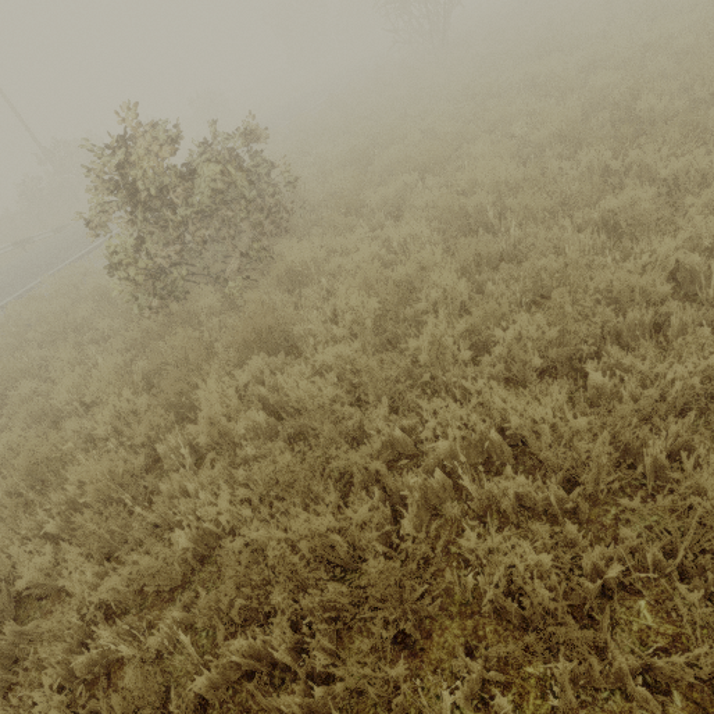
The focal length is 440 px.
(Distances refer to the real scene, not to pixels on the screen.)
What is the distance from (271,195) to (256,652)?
23.0 ft

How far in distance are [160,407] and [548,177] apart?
226 inches

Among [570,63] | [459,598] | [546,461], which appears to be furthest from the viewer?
[570,63]

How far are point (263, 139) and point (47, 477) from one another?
697 centimetres

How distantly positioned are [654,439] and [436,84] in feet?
53.1

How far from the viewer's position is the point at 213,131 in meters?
7.96

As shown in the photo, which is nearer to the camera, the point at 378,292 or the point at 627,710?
the point at 627,710

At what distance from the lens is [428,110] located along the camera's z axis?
482 inches

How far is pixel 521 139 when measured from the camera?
8.47m

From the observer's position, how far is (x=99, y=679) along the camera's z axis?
2982 millimetres

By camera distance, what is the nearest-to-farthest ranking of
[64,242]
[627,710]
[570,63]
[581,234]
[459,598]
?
1. [627,710]
2. [459,598]
3. [581,234]
4. [570,63]
5. [64,242]

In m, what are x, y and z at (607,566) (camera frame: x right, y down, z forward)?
(1.45, 1.22, 2.61)

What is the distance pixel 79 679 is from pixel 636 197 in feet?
22.0

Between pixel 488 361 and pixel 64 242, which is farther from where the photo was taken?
pixel 64 242

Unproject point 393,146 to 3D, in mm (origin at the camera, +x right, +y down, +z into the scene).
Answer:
(767, -4550, 10039)

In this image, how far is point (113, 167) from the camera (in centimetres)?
652

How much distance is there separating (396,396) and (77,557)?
3.23 meters

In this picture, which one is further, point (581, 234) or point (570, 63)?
point (570, 63)

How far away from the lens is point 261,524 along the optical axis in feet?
10.3

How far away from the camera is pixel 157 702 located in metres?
2.65

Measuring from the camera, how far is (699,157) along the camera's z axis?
5.10 m
